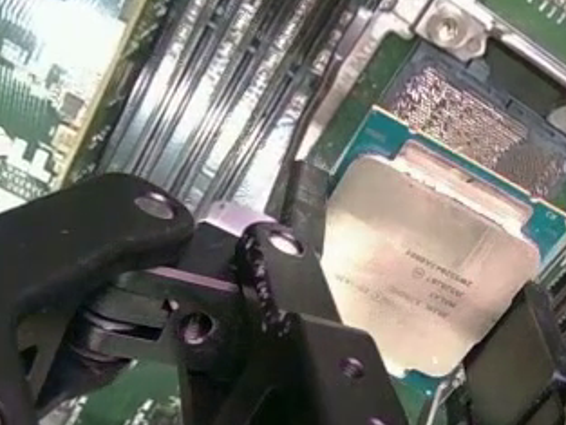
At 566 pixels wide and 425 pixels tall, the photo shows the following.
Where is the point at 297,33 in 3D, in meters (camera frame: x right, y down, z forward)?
(0.004, -0.041, 0.172)

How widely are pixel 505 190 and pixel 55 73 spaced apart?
112 millimetres

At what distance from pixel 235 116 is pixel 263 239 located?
0.071 metres

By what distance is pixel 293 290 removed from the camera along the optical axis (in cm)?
10.6

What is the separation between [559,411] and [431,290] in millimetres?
38

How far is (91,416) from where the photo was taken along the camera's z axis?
235 millimetres

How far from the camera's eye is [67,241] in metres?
0.095

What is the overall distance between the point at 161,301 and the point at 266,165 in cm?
8.5

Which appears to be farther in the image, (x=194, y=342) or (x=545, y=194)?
(x=545, y=194)

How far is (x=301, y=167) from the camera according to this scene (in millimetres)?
151

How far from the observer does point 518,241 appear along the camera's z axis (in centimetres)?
14.0

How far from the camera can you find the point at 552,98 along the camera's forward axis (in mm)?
171

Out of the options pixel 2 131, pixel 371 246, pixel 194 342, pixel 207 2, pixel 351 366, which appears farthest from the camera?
pixel 2 131

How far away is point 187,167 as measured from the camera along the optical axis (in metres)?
0.189

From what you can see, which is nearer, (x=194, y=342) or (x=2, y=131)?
(x=194, y=342)

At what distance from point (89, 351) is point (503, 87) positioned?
4.56 inches

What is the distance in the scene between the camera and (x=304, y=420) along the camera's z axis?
0.080m

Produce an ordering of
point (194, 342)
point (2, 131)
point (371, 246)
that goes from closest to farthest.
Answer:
point (194, 342)
point (371, 246)
point (2, 131)

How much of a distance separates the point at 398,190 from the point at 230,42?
0.061m

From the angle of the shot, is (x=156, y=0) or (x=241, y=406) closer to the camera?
(x=241, y=406)

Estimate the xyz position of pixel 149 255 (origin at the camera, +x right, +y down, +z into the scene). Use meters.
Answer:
(-0.019, 0.006, 0.105)

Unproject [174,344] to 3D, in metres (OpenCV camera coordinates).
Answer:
(-0.016, 0.020, 0.109)

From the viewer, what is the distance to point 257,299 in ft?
0.346
